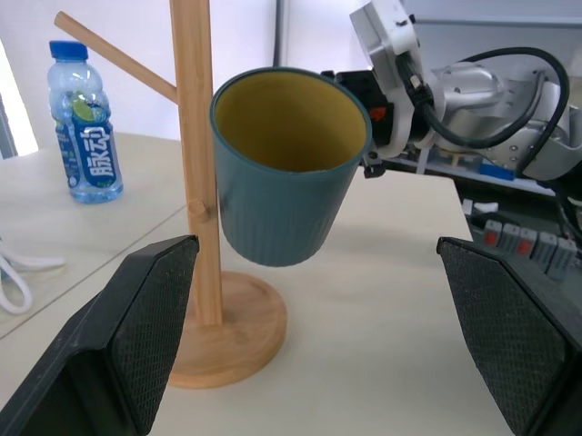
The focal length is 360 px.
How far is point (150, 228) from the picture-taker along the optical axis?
452mm

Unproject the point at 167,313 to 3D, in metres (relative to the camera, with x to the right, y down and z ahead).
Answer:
(-0.027, 0.020, 0.078)

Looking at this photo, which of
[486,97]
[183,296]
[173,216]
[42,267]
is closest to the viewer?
[183,296]

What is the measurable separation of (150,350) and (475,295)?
0.072 meters

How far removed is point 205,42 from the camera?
0.195 metres

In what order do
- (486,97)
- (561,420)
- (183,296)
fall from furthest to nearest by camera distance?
(486,97), (183,296), (561,420)

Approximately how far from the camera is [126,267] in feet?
0.238

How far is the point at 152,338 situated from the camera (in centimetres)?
7.0

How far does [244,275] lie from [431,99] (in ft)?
0.743

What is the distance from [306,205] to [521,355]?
12.4 cm

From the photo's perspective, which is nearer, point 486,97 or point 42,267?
point 486,97

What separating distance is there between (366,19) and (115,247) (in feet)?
1.133

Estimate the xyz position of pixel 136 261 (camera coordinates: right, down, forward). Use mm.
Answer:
(-32, 9, 75)

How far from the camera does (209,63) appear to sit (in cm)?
20.2

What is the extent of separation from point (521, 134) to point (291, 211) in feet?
0.679

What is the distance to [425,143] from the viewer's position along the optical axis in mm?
288

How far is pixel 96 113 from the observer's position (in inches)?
18.22

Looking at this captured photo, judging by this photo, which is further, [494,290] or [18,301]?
[18,301]

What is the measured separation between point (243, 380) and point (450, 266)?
8.30 inches

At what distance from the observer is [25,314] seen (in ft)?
1.018

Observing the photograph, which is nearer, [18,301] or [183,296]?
[183,296]

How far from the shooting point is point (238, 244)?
22.5 centimetres

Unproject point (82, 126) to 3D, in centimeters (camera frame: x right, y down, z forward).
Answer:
(-26.6, -12.0, 45.7)
